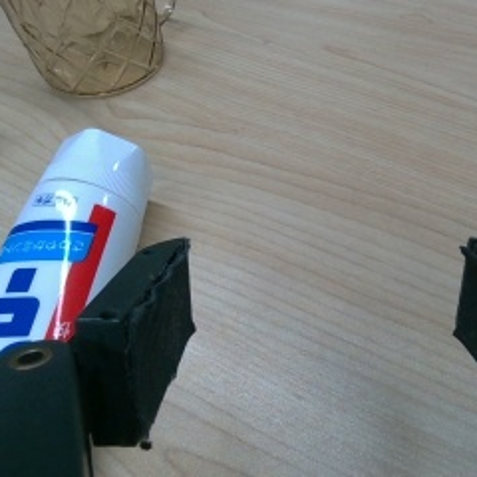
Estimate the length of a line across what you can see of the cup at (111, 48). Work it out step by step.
Physical size ≈ 6.9 cm
Opposite edges: (26, 48), (163, 48)
Size in pixels = 163 - 26 = 137 px
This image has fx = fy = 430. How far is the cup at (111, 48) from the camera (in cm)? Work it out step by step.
Distance = focal length * physical size / size in pixels = 430 * 6.9 / 137 = 21.7 cm
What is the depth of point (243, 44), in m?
0.261
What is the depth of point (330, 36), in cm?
26.4
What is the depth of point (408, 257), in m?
0.170
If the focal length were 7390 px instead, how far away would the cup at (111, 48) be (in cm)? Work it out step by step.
Distance = focal length * physical size / size in pixels = 7390 * 6.9 / 137 = 372.2 cm
